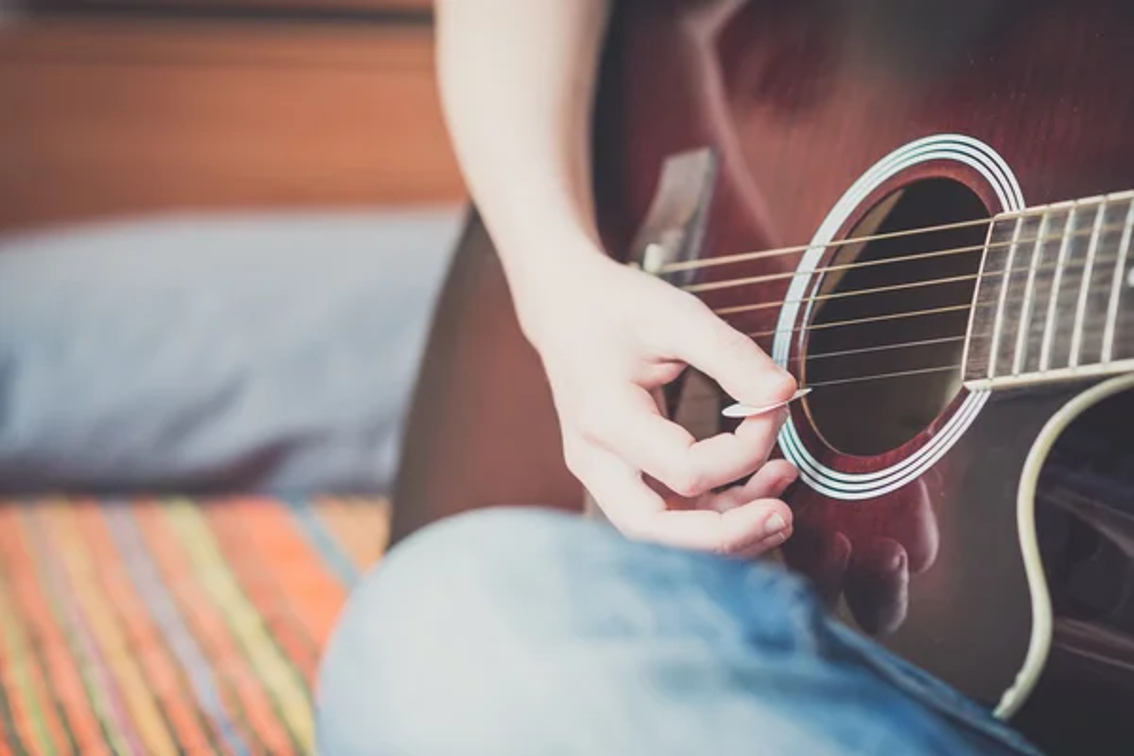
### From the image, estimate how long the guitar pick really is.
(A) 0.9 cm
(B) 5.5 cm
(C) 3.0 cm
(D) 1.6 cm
(C) 3.0 cm

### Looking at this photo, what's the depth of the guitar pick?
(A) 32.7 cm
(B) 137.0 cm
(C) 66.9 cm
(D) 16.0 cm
(C) 66.9 cm

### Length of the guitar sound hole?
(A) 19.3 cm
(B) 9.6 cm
(B) 9.6 cm

